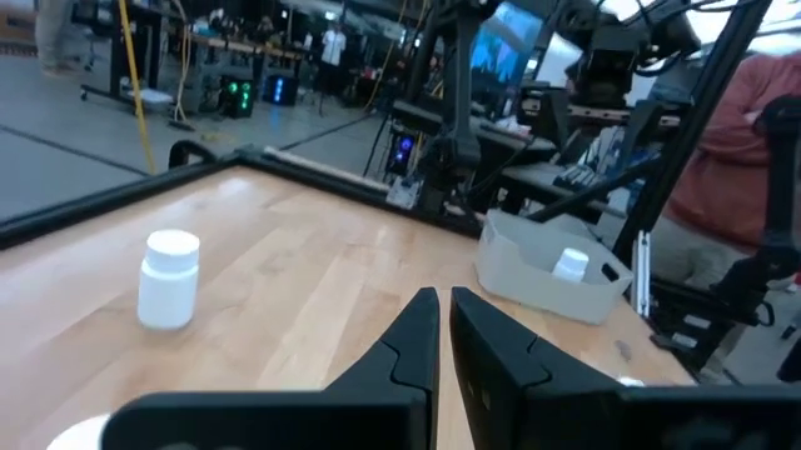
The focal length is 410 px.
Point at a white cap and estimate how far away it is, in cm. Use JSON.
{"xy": [173, 244], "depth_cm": 30.5}
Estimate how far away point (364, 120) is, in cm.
476.6
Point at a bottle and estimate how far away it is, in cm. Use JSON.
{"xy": [168, 279], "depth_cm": 30.3}
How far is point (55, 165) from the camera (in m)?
2.381
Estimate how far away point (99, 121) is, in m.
3.212
